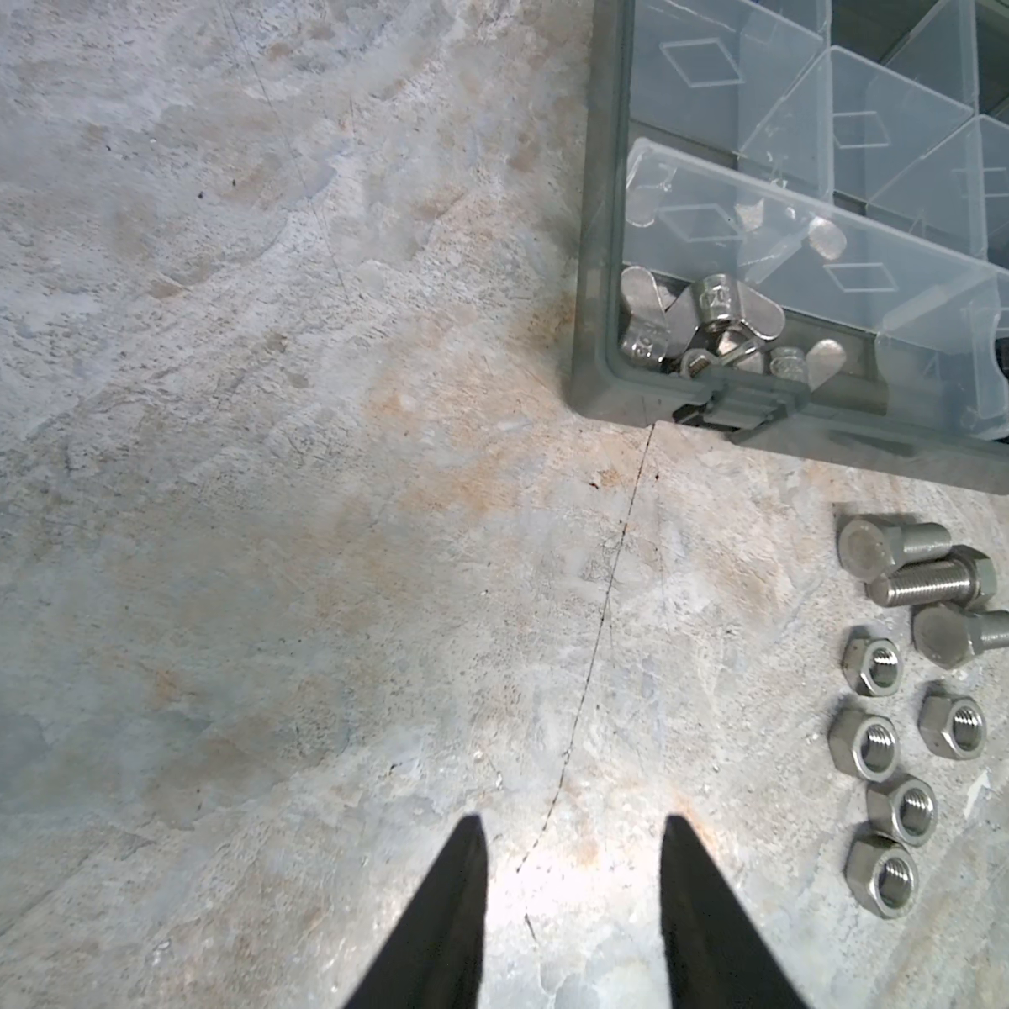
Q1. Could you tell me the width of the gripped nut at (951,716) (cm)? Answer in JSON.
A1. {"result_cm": 2.9}

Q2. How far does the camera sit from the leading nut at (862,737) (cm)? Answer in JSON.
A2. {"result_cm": 22.1}

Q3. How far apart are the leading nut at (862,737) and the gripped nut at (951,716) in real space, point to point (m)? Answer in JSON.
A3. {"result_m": 0.048}

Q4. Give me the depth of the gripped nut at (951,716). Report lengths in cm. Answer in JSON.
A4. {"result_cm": 23.7}

